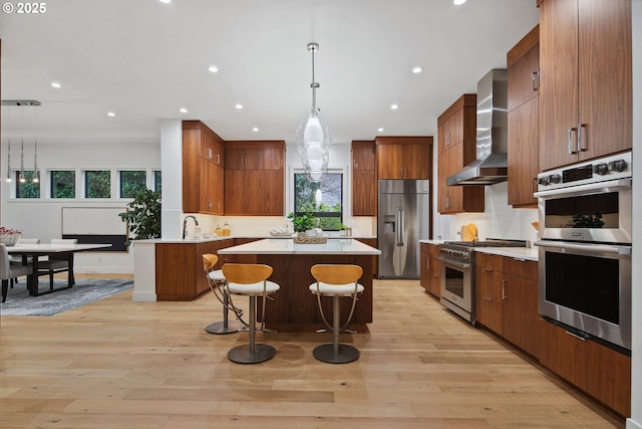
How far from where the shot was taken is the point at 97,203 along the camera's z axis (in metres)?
7.34

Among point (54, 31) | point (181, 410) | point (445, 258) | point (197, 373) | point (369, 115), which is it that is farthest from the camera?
point (369, 115)

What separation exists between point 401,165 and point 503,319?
402 centimetres

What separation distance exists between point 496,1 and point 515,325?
2619 mm

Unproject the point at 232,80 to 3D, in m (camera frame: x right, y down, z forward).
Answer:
(-1.05, -1.58, 4.05)

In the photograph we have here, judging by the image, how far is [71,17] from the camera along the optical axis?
2820 millimetres

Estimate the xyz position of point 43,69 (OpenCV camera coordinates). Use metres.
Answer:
(-3.07, -1.60, 3.78)

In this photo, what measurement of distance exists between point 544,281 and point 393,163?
4.45 meters

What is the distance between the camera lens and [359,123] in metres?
5.81

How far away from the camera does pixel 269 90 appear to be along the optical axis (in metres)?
4.36

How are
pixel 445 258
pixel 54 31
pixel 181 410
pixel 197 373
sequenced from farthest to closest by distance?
pixel 445 258
pixel 54 31
pixel 197 373
pixel 181 410

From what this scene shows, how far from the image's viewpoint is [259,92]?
4438mm

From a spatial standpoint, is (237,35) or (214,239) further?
(214,239)

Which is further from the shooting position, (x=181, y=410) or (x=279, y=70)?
(x=279, y=70)

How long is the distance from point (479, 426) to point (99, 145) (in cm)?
835

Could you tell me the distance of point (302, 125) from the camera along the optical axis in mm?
3797

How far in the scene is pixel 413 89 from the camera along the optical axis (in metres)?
4.30

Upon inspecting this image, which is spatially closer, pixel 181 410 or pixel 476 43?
pixel 181 410

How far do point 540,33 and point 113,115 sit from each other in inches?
225

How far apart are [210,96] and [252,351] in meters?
3.35

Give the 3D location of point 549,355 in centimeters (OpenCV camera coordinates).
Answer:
(164, 101, 245)

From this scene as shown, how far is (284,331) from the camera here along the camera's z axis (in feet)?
11.4

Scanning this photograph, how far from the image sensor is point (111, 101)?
4.81 metres
